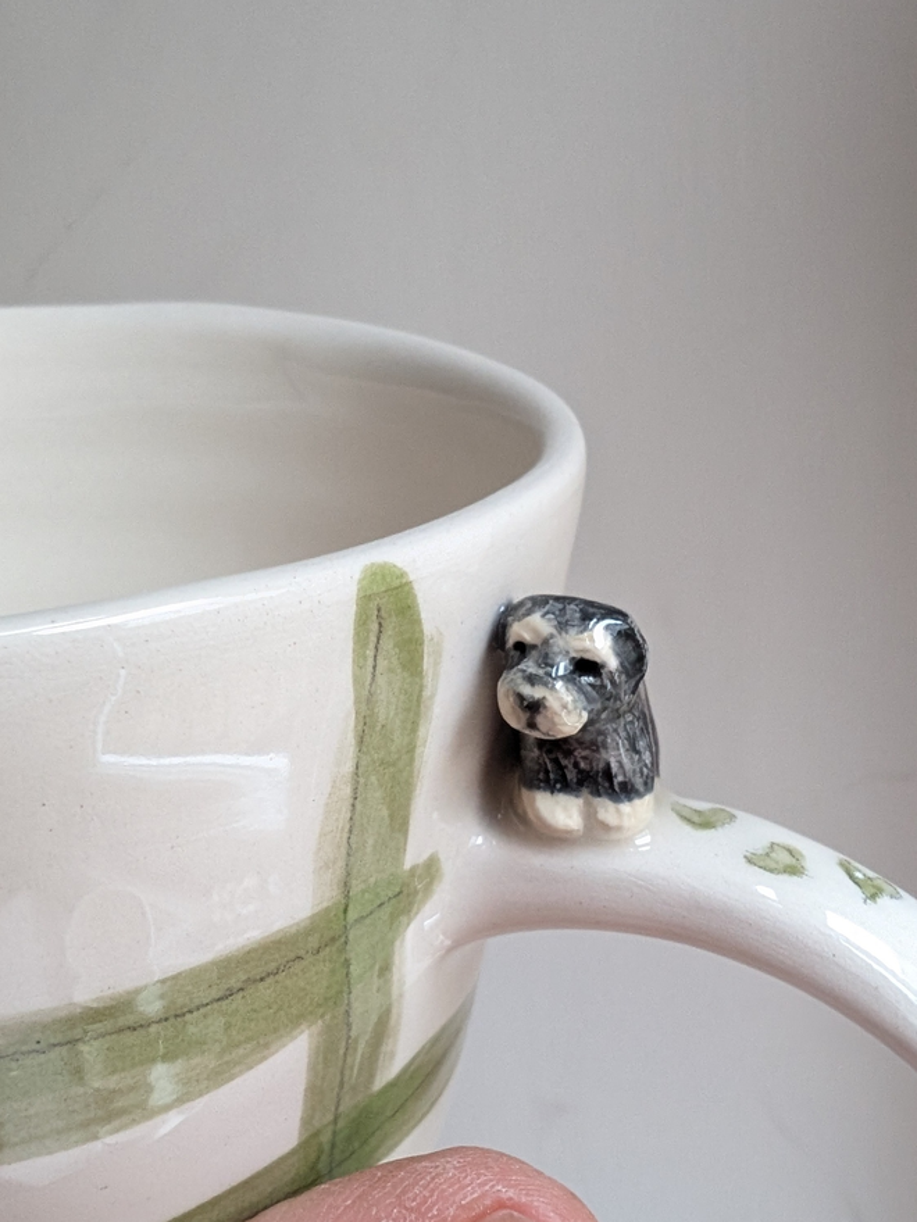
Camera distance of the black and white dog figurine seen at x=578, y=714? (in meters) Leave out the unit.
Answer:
0.187
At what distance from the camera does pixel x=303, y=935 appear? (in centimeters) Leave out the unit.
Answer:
17.9
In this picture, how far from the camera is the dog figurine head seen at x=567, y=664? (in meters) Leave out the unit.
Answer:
0.187
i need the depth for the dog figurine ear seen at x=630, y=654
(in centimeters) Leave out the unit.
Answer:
18.9
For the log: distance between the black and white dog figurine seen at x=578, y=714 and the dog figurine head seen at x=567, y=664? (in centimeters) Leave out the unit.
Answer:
0.5
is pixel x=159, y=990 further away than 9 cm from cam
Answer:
Yep.
